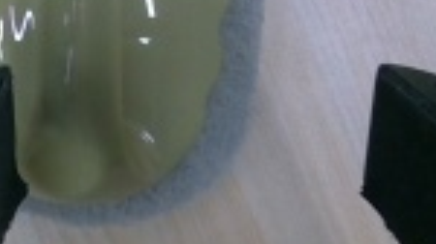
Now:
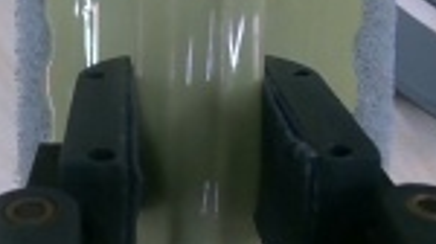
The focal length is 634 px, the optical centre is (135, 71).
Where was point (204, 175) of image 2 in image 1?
moved
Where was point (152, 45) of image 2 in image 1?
moved
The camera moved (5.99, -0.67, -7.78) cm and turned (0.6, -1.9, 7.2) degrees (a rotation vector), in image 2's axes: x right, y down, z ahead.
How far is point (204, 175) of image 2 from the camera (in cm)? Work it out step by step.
Same point in image 1: it moved, so can't triangulate
Estimated depth ~ 9.5 cm
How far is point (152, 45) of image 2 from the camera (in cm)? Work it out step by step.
Same point in image 1: it moved, so can't triangulate
Estimated depth ~ 9.5 cm
